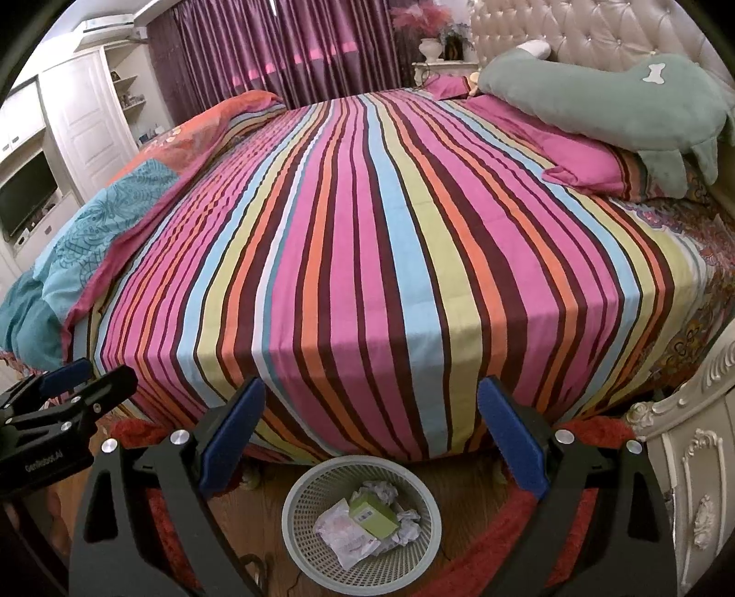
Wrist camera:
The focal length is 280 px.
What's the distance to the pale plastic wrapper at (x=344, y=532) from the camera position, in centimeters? 37.2
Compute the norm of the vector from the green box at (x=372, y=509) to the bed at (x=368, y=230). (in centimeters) 45.3
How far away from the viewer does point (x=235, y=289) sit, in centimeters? 30.9
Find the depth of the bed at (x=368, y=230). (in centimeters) 33.3
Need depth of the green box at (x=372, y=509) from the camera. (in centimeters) 39.4
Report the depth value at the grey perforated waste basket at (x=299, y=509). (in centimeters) 36.5
